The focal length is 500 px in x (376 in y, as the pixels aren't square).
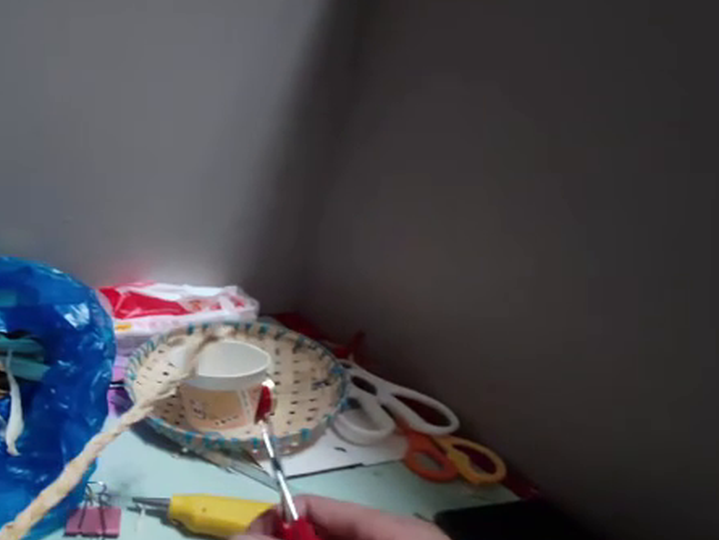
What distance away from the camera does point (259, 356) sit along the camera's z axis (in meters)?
0.37

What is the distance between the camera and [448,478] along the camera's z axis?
38.0 cm

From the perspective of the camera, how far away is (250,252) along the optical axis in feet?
1.96

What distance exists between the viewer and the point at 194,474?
32.2cm

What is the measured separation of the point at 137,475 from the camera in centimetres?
30.4

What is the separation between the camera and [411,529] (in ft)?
0.66

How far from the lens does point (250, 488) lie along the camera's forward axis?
1.062 feet

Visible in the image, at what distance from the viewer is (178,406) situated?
15.39 inches
